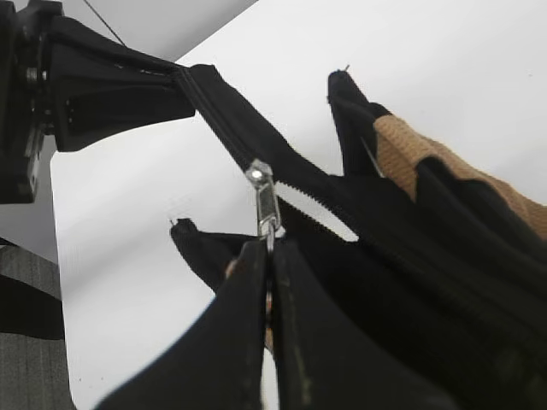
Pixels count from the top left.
**Question:** How much larger is the depth of the surface at (37,367) than that of the surface at (214,216) (inches)? Number only.
**Answer:** 41.1

**Question:** How much larger is the depth of the surface at (67,301) than that of the surface at (452,129) (inches)? Number only.
**Answer:** 3.4

**Question:** How much larger is the depth of the surface at (244,83) than that of the surface at (407,83) (inches)? Number only.
**Answer:** 3.8

**Question:** Report the point-to-point distance between the surface at (67,301) and the surface at (244,83). (Unit: inches) Number only.
**Answer:** 11.6

**Question:** i need the depth for the surface at (67,269)
(Unit: inches) Number only.
**Answer:** 17.5

